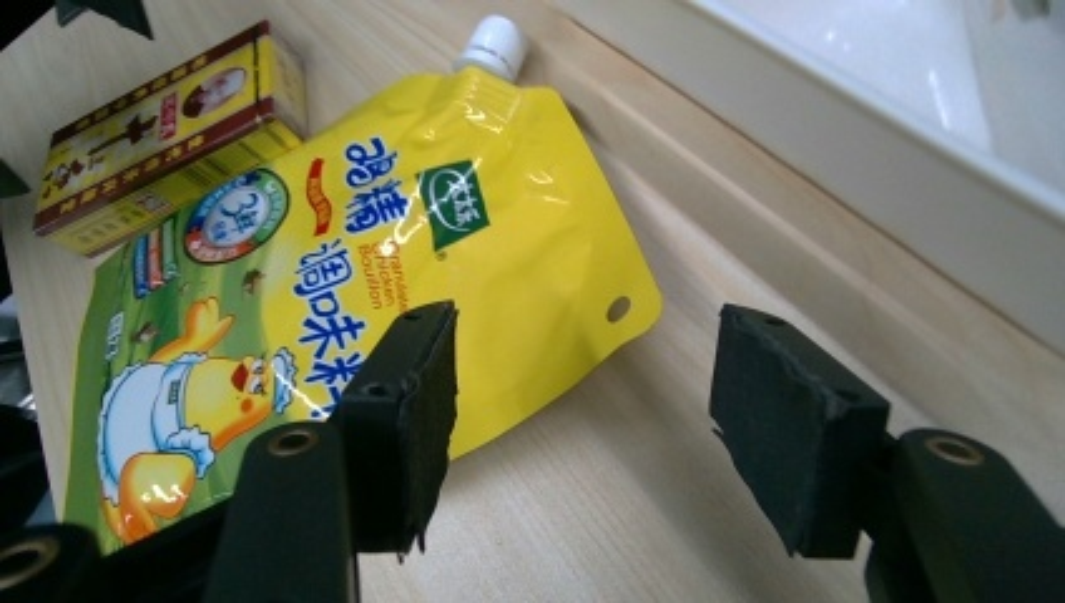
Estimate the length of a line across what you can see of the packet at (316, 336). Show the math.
True size ≈ 19.8 cm
Edge pixels: (69, 486), (596, 168)
Size in the image = sqrt((596 - 69)^2 + (486 - 168)^2) = 616 px
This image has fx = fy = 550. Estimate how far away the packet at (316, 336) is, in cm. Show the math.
Distance = focal length * true size / size in the image = 550 * 19.8 / 616 = 17.7 cm
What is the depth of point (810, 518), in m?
0.073
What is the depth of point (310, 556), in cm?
5.0
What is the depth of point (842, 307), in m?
0.137
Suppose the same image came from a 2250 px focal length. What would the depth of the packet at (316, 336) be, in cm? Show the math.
Distance = focal length * true size / size in the image = 2250 * 19.8 / 616 = 72.3 cm
